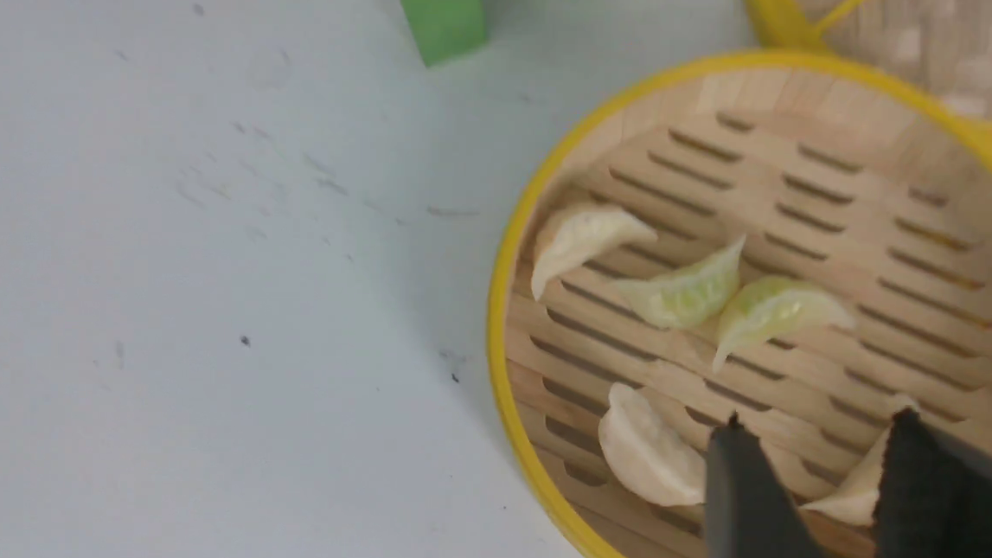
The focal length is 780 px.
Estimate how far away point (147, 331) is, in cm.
38.9
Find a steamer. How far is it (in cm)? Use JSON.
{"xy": [507, 315], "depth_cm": 33.6}
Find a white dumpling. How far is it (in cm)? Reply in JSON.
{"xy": [645, 452], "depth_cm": 31.3}
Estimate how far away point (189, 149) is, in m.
0.411
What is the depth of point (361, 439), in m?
0.367
